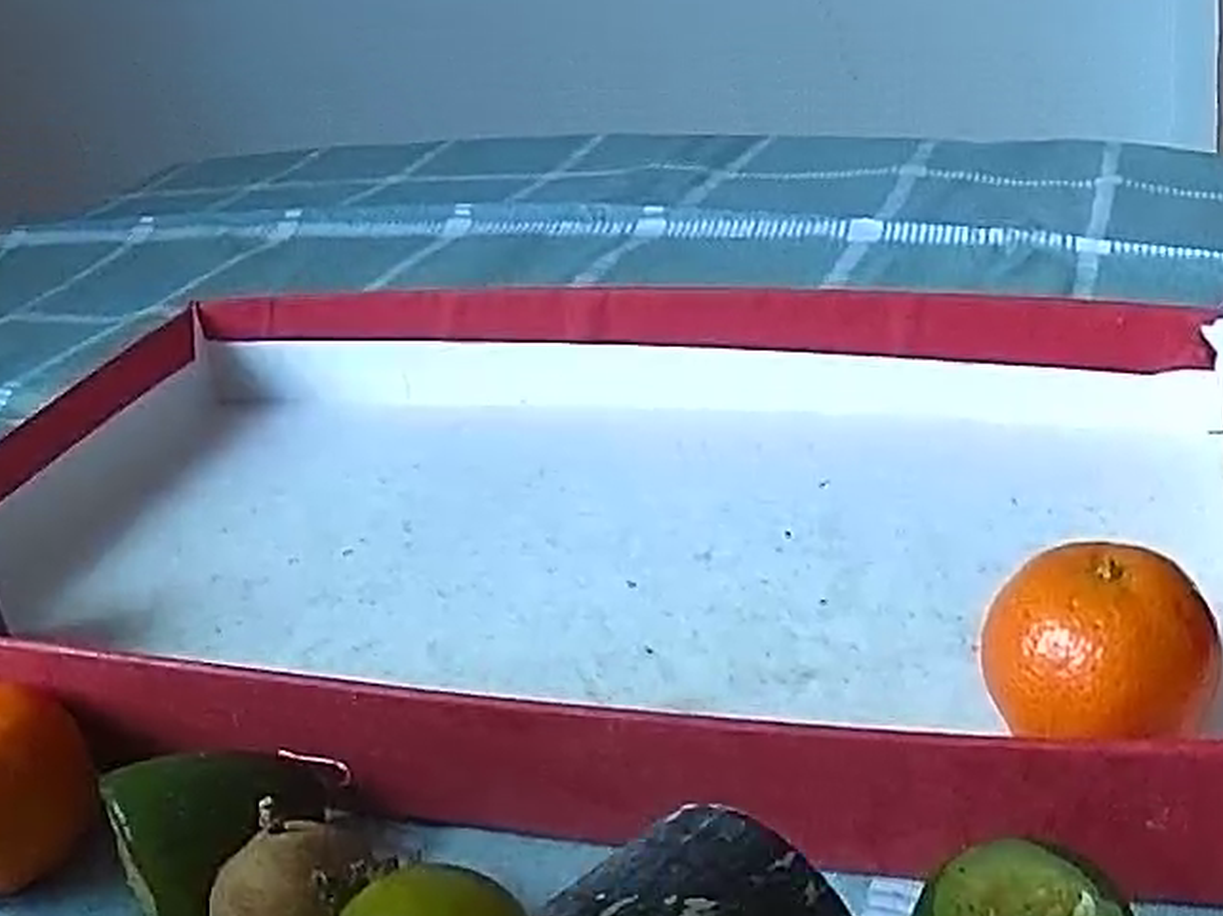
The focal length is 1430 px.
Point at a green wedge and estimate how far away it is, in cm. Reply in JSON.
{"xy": [181, 840], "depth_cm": 22.6}
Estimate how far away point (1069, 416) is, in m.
0.366
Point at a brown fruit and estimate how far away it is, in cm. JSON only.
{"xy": [288, 899], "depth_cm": 20.9}
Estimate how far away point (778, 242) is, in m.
0.541
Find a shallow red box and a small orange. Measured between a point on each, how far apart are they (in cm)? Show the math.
Shallow red box: pixel (629, 745), depth ≈ 23.1 cm
Small orange: pixel (1096, 638), depth ≈ 23.2 cm
Gap across the image ≈ 8.0 cm
Depth gap = 23.2 - 23.1 = 0.1 cm
Distance = √(gap across the image² + depth gap²) = √(8.0² + 0.1²) = 8.0 cm
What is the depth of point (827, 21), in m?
0.868
